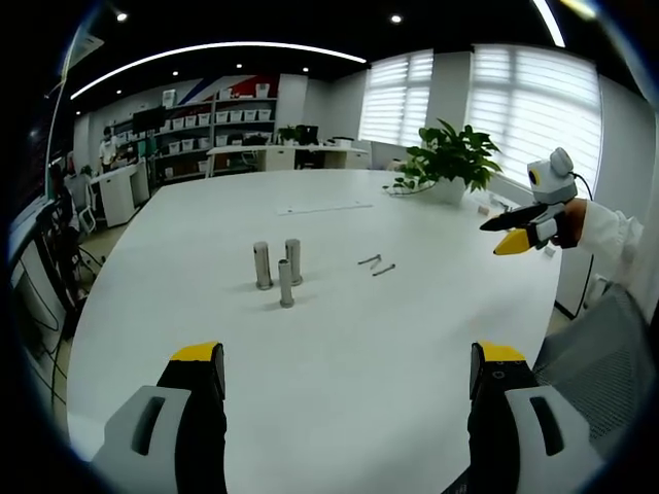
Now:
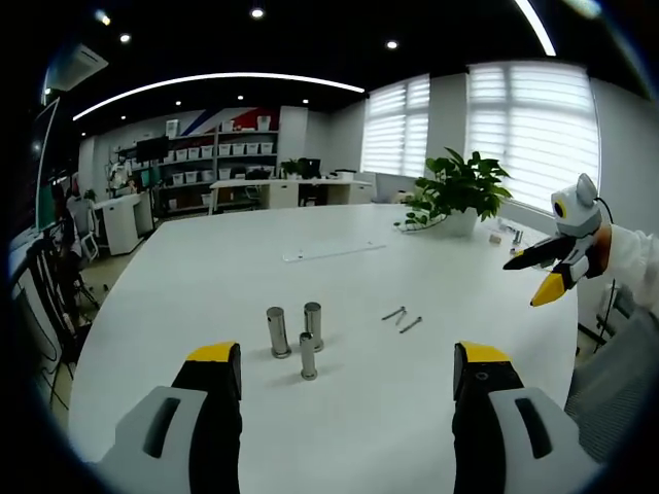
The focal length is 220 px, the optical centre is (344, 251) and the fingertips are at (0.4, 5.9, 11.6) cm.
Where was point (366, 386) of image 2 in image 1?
[336, 315]
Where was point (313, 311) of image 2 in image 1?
[293, 245]
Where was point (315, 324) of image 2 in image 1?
[294, 257]
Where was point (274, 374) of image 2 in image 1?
[257, 302]
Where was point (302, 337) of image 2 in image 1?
[280, 263]
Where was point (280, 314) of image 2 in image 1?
[264, 247]
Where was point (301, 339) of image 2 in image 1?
[280, 266]
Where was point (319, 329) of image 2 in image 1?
[298, 264]
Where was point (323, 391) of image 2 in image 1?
[299, 317]
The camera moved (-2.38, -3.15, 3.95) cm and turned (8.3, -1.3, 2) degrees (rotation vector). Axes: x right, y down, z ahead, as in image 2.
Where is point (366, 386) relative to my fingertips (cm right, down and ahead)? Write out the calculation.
Match in image 1: (336, 315)
Lens distortion: too large to triangulate
Depth by eye ≈ 20.7 cm
Right of the camera ≈ 2.4 cm
Down from the camera ≈ 14.7 cm
From the fingertips = (right, down, depth) - fingertips = (2.4, 14.7, 20.7) - (0.4, 5.9, 11.6) = (2.0, 8.8, 9.1) cm
Would the fingertips close on that exact spot? no
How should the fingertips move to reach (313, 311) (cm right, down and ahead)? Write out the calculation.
Match in image 1: (293, 245)
Lens distortion: too large to triangulate
Depth by eye ≈ 23.2 cm
Right of the camera ≈ -3.4 cm
Down from the camera ≈ 6.5 cm
From the fingertips = (right, down, depth) - fingertips = (-3.4, 6.5, 23.2) - (0.4, 5.9, 11.6) = (-3.8, 0.6, 11.6) cm
Would the fingertips close on that exact spot? no
